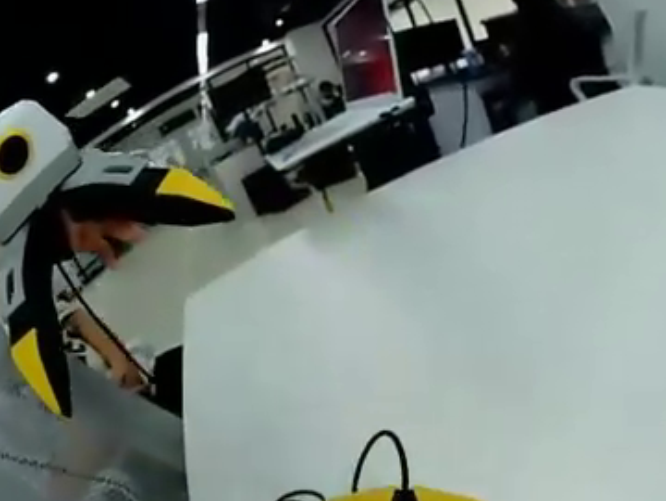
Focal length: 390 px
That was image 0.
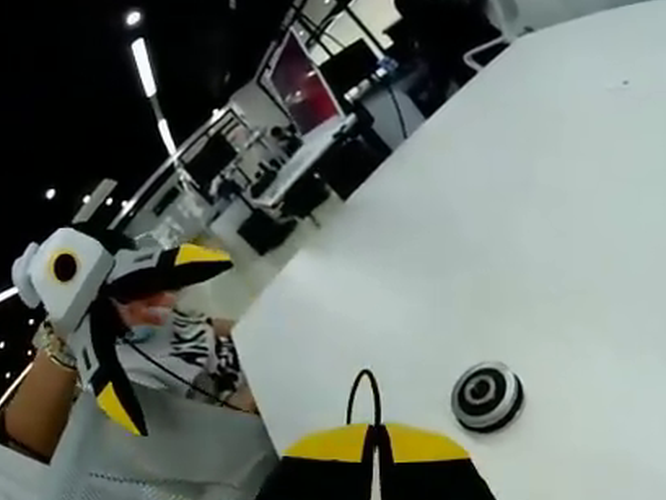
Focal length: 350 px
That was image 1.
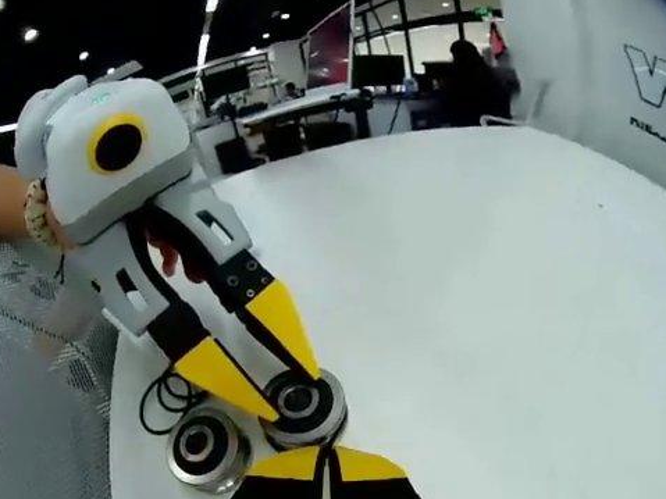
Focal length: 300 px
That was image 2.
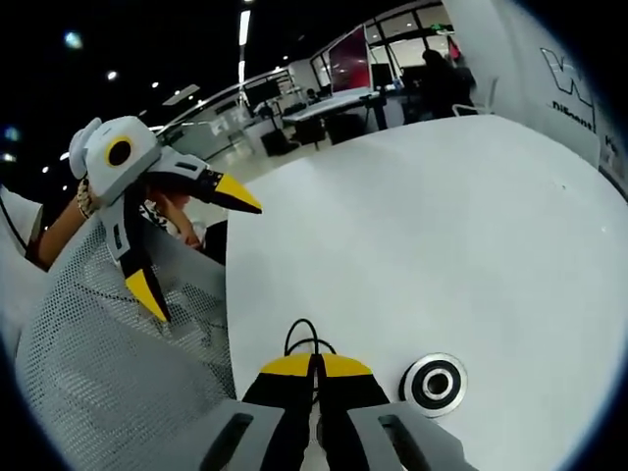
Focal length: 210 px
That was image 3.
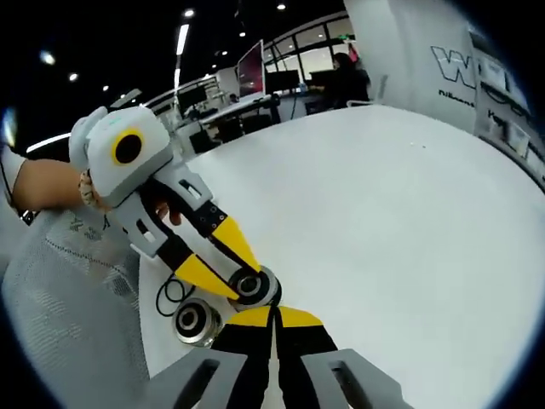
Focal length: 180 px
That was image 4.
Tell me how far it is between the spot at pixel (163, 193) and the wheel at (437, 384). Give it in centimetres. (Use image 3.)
28.4 cm
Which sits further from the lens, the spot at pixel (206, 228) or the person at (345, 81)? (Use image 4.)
The person at (345, 81)
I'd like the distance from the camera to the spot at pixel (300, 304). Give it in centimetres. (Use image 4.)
12.9 cm
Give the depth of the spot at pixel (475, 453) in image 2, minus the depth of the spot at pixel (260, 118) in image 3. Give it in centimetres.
-286.5 cm
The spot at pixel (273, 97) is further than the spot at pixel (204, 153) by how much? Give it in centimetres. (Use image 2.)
63.1 cm
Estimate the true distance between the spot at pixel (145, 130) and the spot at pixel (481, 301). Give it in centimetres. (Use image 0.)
542.5 cm
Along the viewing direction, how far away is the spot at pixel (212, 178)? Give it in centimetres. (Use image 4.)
34.4 cm
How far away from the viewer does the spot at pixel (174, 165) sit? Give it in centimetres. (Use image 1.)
462.2 cm
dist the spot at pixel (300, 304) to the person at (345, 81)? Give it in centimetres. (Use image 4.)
213.9 cm
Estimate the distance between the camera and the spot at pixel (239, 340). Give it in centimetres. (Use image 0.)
38.7 cm
